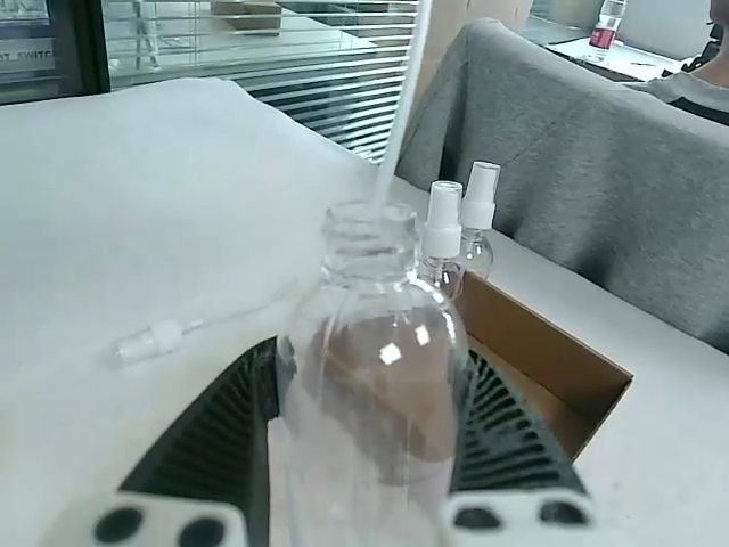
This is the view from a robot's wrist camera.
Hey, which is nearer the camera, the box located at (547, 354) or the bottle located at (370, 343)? the bottle
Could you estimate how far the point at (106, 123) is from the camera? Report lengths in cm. 58.0 centimetres
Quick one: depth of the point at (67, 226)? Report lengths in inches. 17.0 inches
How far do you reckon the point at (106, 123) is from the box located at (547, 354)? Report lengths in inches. 20.7 inches
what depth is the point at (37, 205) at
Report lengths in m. 0.444 metres
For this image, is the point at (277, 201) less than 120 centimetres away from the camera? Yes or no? yes
